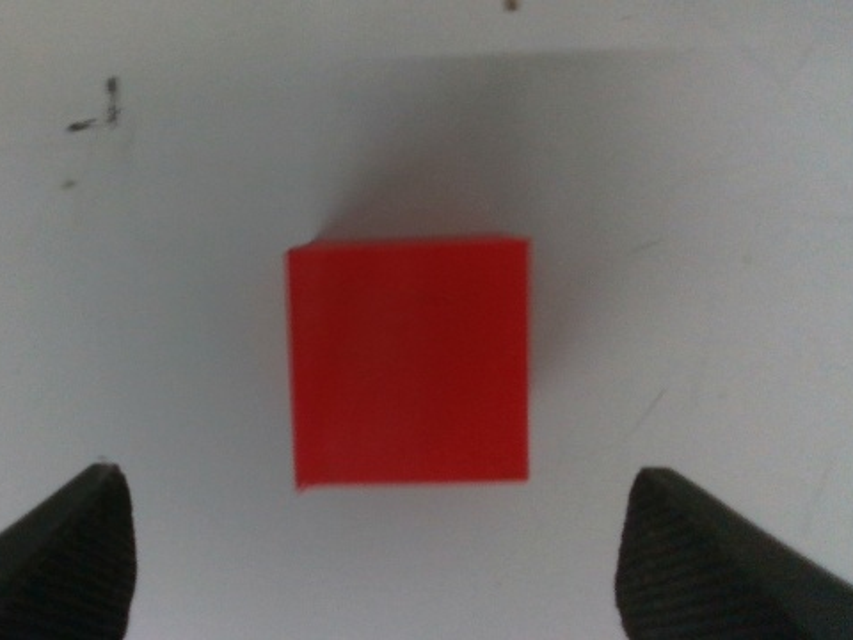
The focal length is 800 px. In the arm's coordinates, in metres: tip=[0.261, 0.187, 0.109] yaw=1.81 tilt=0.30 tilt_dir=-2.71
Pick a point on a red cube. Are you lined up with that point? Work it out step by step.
Red cube: at (413, 363)
Where the gripper would land: (370, 461)
Error right in the picture ≈ 0.008 m
Error up in the picture ≈ 0.022 m
Picture right, in the arm's axes = (cos(yaw), sin(yaw)) = (cos(1.81), sin(1.81)) = (-0.237, 0.972)
Picture up, in the arm's axes = (-sin(yaw), cos(yaw)) = (-0.972, -0.237)
Move = error right * picture right + error up * picture up = 0.008 * (-0.237, 0.972) + 0.022 * (-0.972, -0.237) = (-0.023, 0.003) m
Target = tip + move = (0.261, 0.187) + (-0.023, 0.003) = (0.238, 0.190) m
Length of the move = sqrt((-0.023)^2 + 0.003^2) = 0.023 m
Lined up (within 0.02 m)? 0.023 >= 0.02, so no
